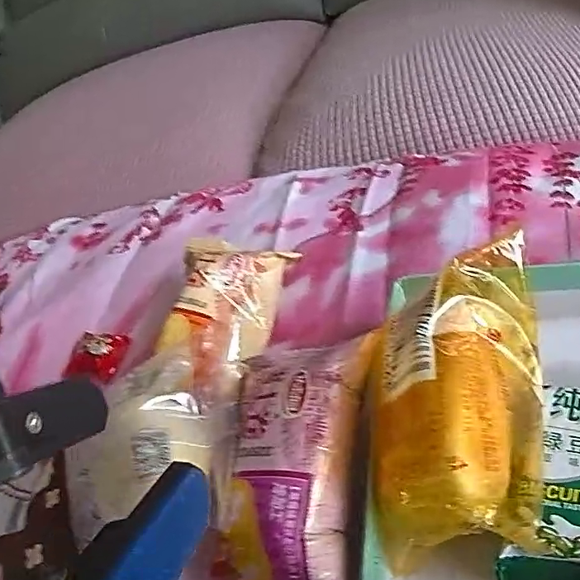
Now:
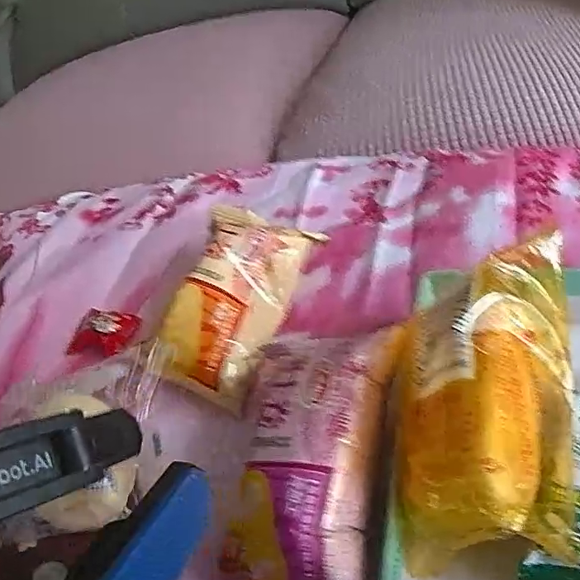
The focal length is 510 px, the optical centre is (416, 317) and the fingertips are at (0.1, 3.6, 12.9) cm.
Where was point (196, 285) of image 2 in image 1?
[181, 314]
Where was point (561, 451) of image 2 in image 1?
[531, 446]
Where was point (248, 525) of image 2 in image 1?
[236, 531]
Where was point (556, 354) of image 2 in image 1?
[523, 351]
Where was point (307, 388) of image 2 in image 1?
[286, 399]
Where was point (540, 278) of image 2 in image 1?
[504, 277]
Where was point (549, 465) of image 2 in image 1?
[519, 460]
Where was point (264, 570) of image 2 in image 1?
[252, 573]
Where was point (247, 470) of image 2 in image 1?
[233, 479]
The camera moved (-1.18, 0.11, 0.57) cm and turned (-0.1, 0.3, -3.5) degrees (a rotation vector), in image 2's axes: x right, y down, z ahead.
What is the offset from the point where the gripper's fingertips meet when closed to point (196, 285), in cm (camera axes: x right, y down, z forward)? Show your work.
Match in image 1: (181, 314)
Lens distortion: too large to triangulate
Depth by eye ≈ 20.3 cm
Right of the camera ≈ -9.4 cm
Down from the camera ≈ -1.4 cm
From the fingertips = (right, down, depth) − fingertips = (-9.4, -1.4, 20.3) − (0.1, 3.6, 12.9) = (-9.5, -5.0, 7.4) cm
If I closed now, would that point be between the fingertips? no
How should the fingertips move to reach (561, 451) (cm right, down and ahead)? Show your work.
Match in image 1: (531, 446)
Lens distortion: too large to triangulate
Depth by eye ≈ 13.8 cm
Right of the camera ≈ 4.1 cm
Down from the camera ≈ 3.8 cm
From the fingertips = (right, down, depth) − fingertips = (4.1, 3.8, 13.8) − (0.1, 3.6, 12.9) = (4.0, 0.2, 0.9) cm
If I closed now, would that point be between the fingertips? maybe
